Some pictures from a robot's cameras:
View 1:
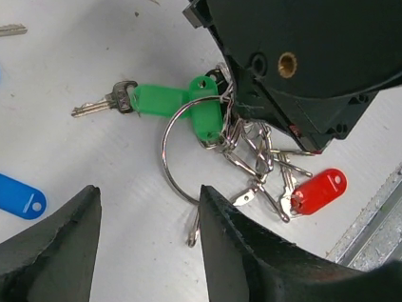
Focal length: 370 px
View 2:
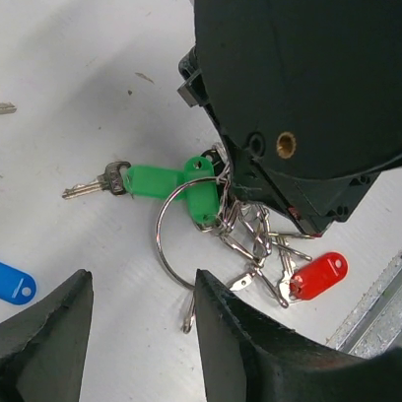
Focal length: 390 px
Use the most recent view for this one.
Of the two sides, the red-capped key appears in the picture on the right.
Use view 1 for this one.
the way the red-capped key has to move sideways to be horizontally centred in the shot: left.
